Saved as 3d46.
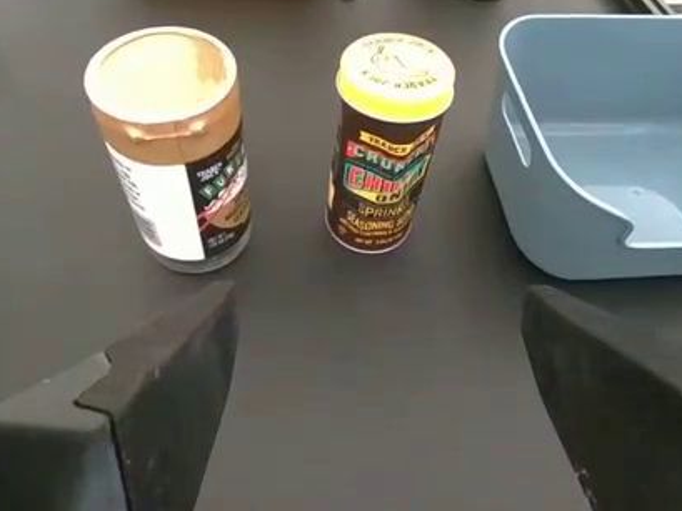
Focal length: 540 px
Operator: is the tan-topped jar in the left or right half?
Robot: left
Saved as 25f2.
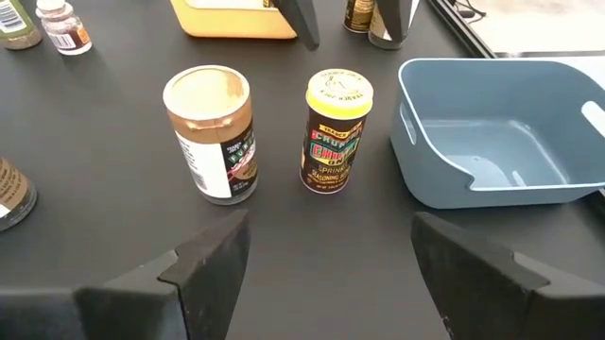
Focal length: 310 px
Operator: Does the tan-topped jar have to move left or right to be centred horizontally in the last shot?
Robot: right
